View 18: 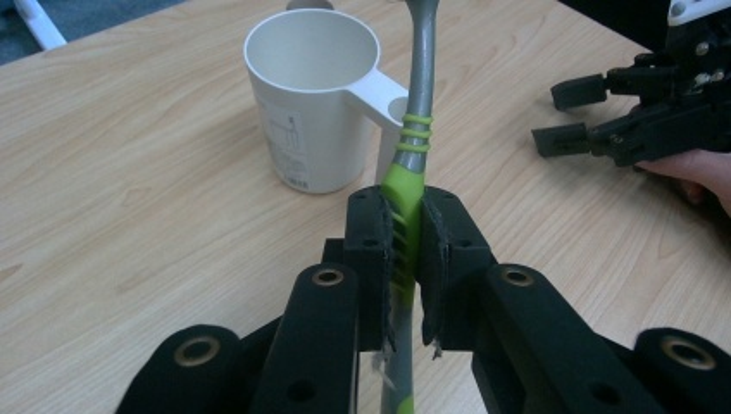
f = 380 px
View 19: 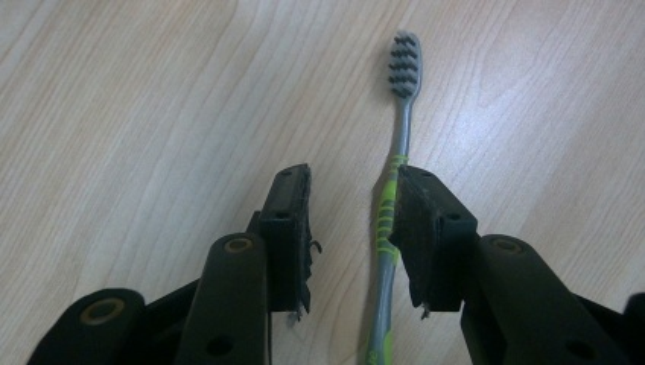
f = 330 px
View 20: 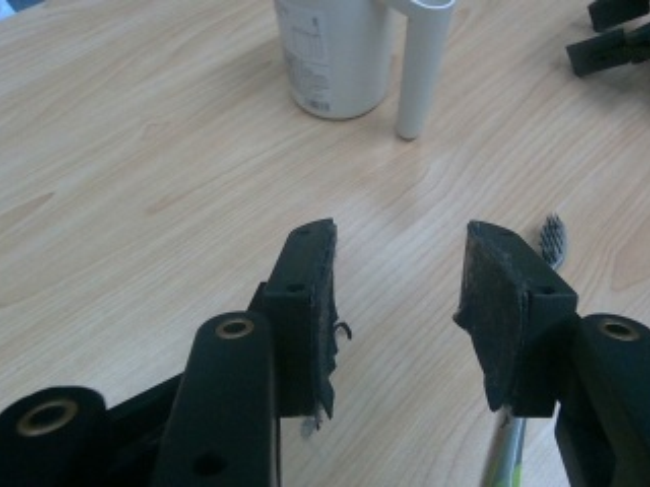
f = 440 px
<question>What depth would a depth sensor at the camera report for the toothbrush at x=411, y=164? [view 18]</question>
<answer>Approx. 0.099 meters.</answer>
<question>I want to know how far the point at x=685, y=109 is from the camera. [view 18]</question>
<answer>Approx. 0.231 meters.</answer>
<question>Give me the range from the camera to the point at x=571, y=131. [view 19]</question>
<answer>Approx. 0.159 meters.</answer>
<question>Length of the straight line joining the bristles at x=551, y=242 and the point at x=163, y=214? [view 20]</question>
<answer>Approx. 0.226 meters.</answer>
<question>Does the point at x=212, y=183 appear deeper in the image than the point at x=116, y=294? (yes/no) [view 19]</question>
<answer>Yes.</answer>
